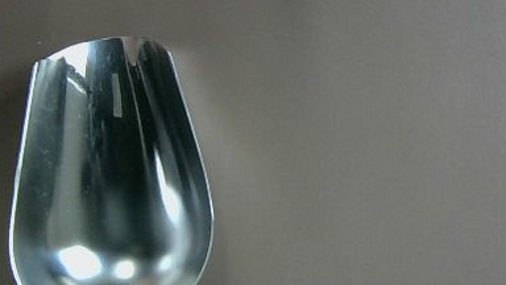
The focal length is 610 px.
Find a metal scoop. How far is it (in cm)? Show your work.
Pixel: (111, 217)
Endpoints: (13, 207), (211, 229)
Size in the image = √((211 - 13)² + (229 - 207)²) = 199 px
Physical size ≈ 9.6 cm
Distance from the camera = focal length · physical size / size in the image = 610 · 9.6 / 199 = 29.4 cm
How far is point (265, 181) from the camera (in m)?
0.33
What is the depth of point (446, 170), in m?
0.34
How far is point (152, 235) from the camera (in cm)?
30.4
